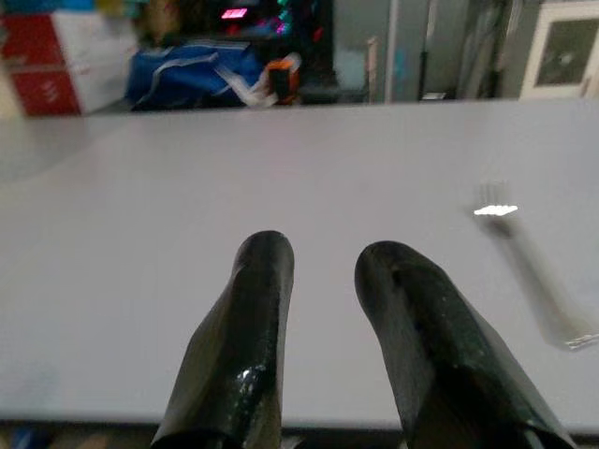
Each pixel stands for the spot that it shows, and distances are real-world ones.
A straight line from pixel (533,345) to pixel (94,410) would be 24 centimeters long.
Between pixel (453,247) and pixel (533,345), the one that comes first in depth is pixel (533,345).
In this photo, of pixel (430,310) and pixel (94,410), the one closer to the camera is pixel (430,310).
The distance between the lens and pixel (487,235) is 31 centimeters.
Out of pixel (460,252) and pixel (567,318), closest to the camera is pixel (567,318).
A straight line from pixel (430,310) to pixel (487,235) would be 28 centimeters long.
